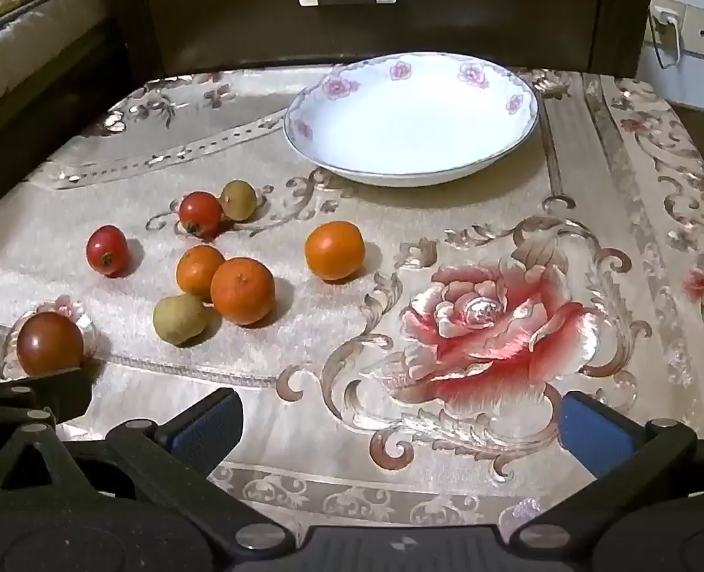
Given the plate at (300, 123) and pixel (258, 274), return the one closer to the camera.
Looks like pixel (258, 274).
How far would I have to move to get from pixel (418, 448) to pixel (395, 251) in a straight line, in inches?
Roughly 5 inches in a straight line.
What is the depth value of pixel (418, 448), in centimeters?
It's 20 centimeters away.
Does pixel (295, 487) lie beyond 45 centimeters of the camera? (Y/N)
N
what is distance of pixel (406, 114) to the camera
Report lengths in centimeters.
It's about 36 centimeters away.
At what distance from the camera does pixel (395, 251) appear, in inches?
11 inches from the camera.
